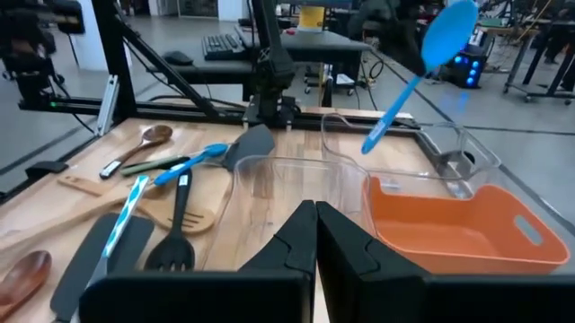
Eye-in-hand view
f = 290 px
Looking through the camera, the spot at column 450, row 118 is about 3.32 m away.
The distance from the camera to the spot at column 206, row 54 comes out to 1.08 m.
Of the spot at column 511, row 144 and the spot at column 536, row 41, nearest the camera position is the spot at column 511, row 144.
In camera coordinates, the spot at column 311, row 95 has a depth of 3.43 m.
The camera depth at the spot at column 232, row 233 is 0.41 m.
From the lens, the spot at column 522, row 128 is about 3.18 m away.
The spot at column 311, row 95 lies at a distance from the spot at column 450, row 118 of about 1.61 m.
